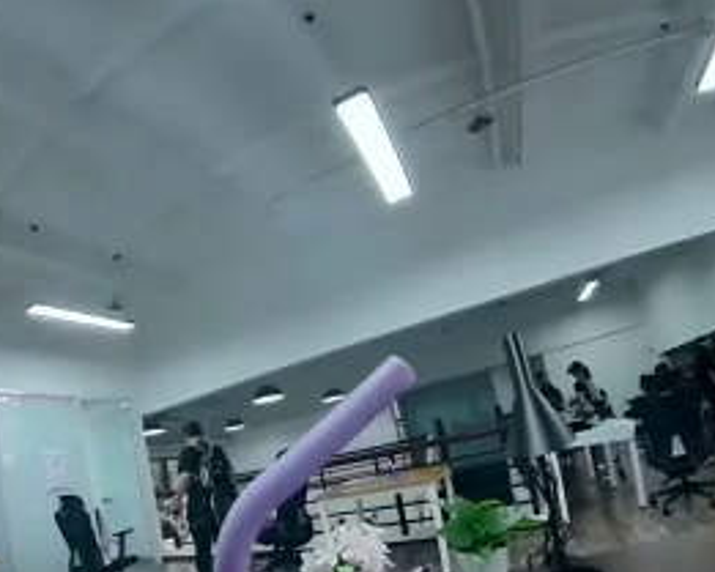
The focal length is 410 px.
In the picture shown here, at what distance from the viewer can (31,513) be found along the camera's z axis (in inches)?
114.83

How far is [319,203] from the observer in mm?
4601

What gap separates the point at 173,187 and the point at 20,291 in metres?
2.312

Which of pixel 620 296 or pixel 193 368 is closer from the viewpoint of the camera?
pixel 193 368

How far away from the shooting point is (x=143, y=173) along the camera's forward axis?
3.400 metres

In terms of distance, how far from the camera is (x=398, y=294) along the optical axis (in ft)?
14.665

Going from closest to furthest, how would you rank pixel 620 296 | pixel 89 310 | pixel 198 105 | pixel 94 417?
1. pixel 198 105
2. pixel 89 310
3. pixel 94 417
4. pixel 620 296

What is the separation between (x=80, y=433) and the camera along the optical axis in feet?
13.065

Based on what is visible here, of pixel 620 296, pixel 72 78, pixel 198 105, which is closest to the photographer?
pixel 72 78

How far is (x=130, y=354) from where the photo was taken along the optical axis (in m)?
5.282

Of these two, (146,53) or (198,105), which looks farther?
(198,105)

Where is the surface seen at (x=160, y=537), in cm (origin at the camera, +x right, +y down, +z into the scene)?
(-245.3, 319.4, 420.4)

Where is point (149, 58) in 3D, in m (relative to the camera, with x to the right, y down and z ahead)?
(-1.264, -1.591, 2.501)

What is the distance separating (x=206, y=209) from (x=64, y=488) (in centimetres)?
351.3

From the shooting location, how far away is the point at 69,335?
4.449 m

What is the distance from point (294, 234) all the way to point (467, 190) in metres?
1.931

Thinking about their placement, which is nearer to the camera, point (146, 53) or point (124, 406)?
point (146, 53)

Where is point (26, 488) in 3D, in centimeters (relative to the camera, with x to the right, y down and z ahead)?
(-338.4, 196.1, 299.8)

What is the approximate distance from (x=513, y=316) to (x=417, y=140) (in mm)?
3185

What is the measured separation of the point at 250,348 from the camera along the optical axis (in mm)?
4806

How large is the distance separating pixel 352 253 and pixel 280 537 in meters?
3.042

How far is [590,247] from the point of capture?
13.133 feet

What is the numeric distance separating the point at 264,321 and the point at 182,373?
137.7 cm
